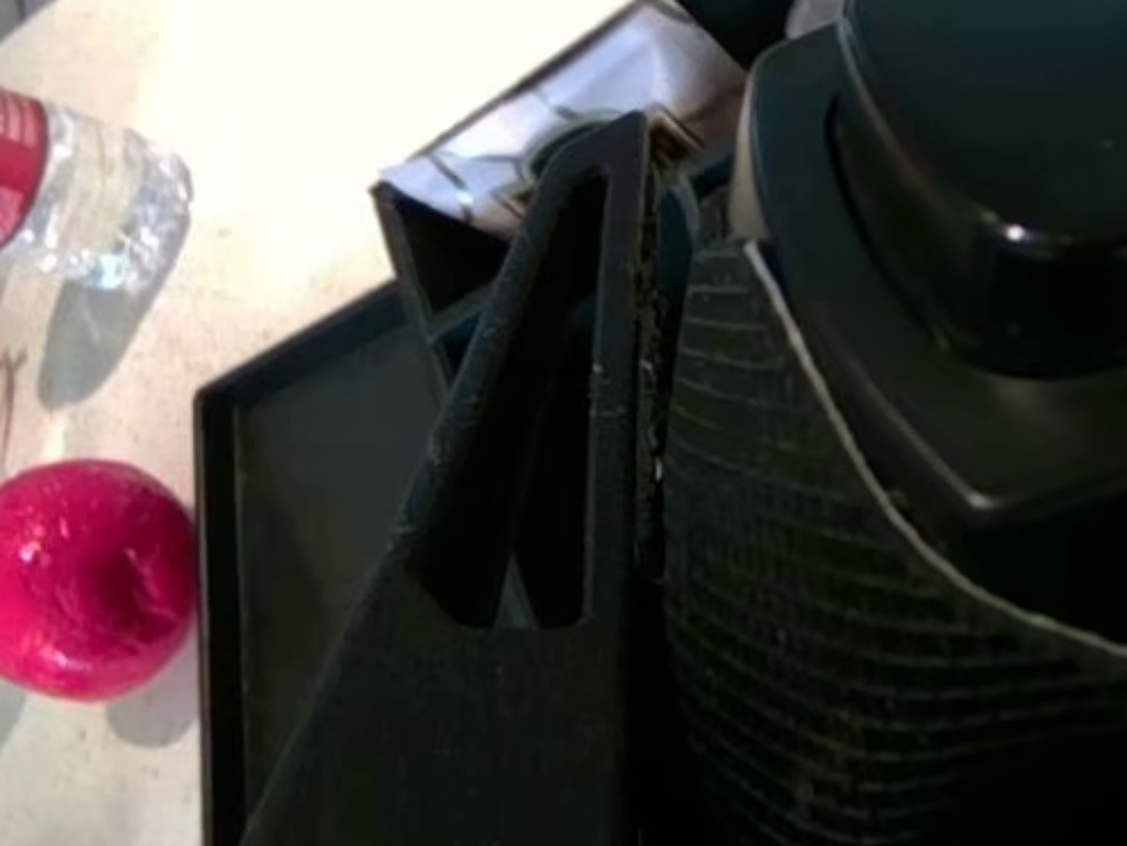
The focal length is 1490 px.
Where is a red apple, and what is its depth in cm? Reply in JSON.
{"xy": [80, 576], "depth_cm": 46.8}
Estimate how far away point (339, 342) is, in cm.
49.0
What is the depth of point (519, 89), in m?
0.324
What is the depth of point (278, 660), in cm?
47.6
